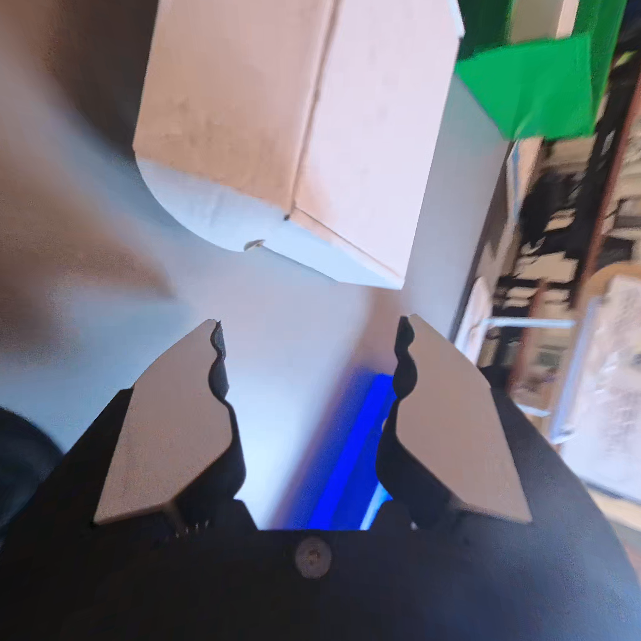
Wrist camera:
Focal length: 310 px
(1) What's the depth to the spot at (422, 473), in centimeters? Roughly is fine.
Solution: It's roughly 6 cm from the lens.
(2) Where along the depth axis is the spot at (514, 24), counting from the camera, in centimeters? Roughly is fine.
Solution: Somewhere near 39 cm.
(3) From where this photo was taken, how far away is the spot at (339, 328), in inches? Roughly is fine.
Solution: Its depth is about 10 in.
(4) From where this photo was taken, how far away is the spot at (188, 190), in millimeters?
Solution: 106 mm.
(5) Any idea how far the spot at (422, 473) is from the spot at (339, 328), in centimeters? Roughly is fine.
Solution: roughly 18 cm
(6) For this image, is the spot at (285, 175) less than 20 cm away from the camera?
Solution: Yes.
